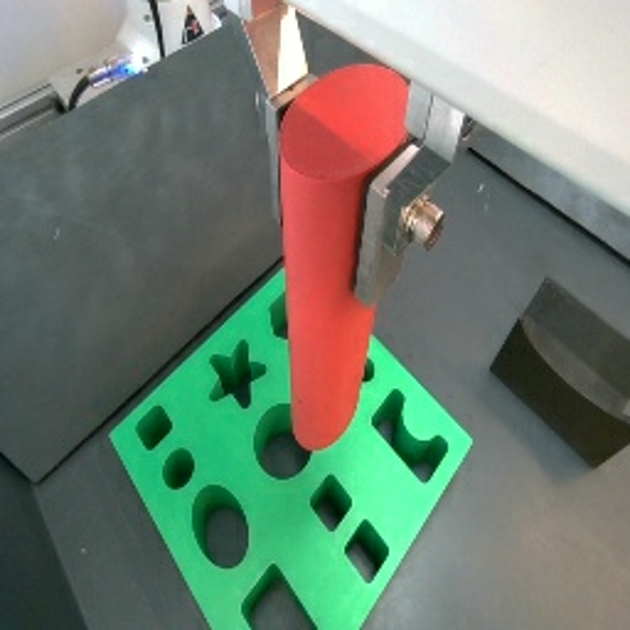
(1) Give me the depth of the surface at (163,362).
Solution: 0.425 m.
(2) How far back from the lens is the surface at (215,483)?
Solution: 0.324 m.
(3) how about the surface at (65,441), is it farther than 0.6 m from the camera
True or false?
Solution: False.
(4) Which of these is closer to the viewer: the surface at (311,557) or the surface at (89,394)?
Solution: The surface at (311,557).
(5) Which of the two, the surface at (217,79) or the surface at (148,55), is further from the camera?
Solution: The surface at (148,55).
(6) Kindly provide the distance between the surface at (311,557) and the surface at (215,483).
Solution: 0.092 m.
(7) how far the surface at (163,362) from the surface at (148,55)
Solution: 0.577 m.
